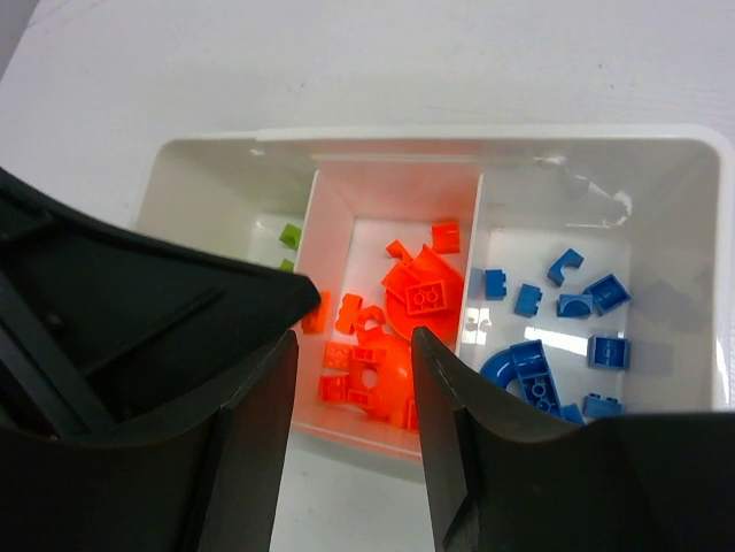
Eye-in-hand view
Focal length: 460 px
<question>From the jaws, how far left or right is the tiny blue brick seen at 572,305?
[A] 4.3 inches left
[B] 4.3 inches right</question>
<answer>B</answer>
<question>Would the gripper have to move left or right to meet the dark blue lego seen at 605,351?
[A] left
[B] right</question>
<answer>B</answer>
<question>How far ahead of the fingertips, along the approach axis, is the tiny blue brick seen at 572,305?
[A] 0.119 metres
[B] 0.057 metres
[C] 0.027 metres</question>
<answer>B</answer>
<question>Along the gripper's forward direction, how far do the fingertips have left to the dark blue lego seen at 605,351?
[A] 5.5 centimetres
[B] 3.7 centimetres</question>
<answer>B</answer>
